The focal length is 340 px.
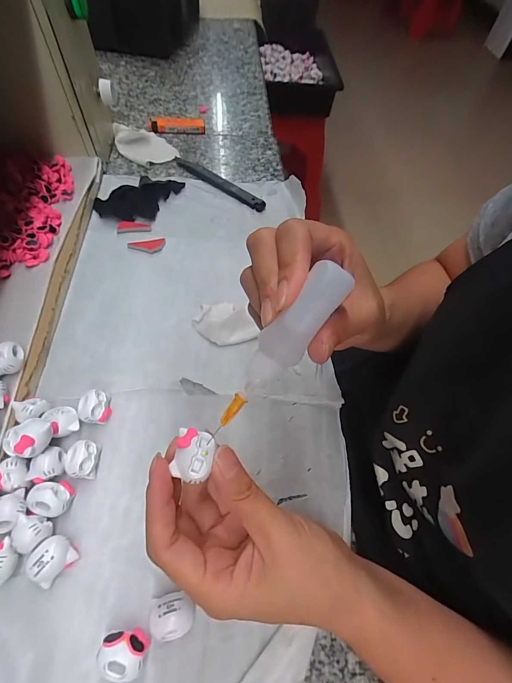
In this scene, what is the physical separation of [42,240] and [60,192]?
0.240 ft

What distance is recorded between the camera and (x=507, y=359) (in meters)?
0.20

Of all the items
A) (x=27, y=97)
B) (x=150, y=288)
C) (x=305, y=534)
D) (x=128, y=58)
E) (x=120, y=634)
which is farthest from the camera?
(x=128, y=58)

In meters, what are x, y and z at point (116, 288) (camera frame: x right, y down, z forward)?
(-0.136, -0.051, 0.339)

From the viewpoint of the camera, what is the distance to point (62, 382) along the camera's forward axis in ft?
0.91

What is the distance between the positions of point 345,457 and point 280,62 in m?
1.52

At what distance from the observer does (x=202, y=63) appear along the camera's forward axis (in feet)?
2.14

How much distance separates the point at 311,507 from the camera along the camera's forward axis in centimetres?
24.5

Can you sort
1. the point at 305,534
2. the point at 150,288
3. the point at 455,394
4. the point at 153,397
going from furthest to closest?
the point at 150,288 → the point at 153,397 → the point at 455,394 → the point at 305,534

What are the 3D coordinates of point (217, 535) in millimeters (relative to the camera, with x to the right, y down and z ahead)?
(-21, 105, 185)

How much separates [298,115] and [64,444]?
120.7 centimetres

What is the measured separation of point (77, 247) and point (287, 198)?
0.25 metres

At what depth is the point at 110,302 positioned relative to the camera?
329 millimetres

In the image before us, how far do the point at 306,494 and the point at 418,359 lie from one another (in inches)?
5.36

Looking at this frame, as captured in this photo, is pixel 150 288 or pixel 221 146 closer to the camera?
pixel 150 288

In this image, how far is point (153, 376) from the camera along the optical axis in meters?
0.29

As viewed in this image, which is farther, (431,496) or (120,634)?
(431,496)

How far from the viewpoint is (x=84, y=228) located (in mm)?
368

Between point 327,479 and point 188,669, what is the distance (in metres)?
0.14

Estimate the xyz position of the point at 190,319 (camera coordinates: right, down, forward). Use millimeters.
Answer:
(-61, -20, 321)

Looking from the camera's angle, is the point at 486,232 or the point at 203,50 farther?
the point at 203,50

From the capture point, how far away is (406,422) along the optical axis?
0.25 m

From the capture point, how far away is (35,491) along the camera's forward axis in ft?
0.72
